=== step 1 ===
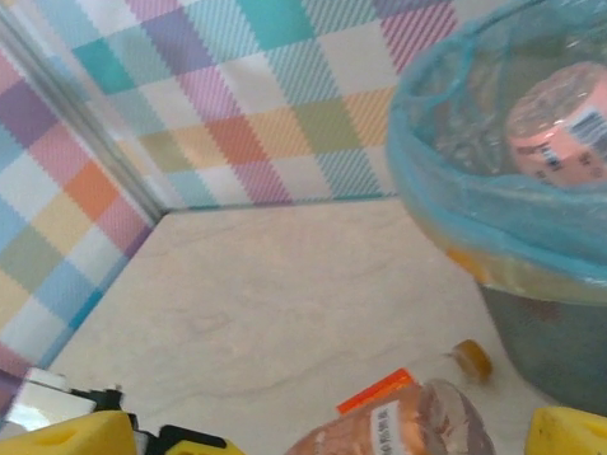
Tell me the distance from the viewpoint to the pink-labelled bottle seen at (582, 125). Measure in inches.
9.8 inches
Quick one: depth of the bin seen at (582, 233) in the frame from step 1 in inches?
9.3 inches
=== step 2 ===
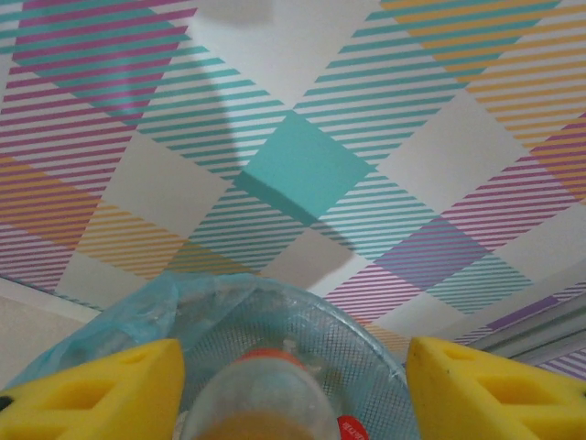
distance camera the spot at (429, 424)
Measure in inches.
3.3 inches
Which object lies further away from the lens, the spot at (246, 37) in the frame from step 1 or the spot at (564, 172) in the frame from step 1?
The spot at (246, 37) in the frame from step 1
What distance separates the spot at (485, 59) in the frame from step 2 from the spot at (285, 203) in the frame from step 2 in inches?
7.4 inches
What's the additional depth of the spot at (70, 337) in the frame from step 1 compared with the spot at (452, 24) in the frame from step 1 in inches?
14.0 inches
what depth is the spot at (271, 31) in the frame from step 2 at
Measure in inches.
9.1 inches
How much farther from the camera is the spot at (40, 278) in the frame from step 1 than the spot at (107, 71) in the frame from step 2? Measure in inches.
24.7 inches
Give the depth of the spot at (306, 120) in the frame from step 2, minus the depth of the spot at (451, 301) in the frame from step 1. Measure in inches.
-11.6 inches
